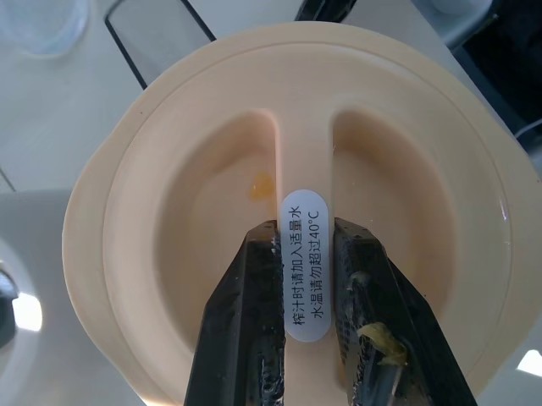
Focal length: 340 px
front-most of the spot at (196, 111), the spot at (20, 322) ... the spot at (196, 111)
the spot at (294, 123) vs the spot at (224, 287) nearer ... the spot at (224, 287)
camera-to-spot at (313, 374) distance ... 9.0cm
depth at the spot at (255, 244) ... 8.2cm
